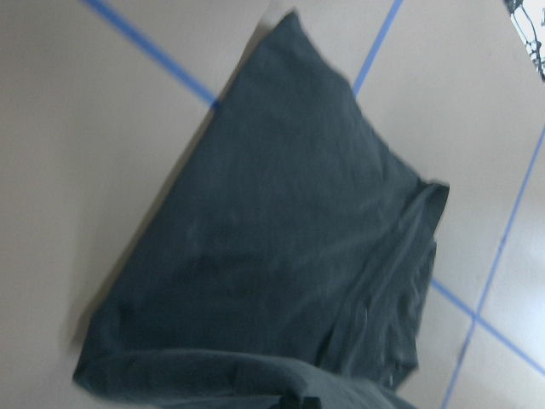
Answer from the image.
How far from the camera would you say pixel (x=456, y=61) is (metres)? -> About 0.519 m
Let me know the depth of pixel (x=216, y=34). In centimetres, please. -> About 32.7 cm
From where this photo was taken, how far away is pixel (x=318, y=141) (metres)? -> About 0.395 m
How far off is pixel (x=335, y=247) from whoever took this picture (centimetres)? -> About 42.4 cm
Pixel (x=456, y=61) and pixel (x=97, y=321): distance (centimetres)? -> About 51.5 cm
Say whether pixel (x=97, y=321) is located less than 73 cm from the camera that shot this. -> Yep
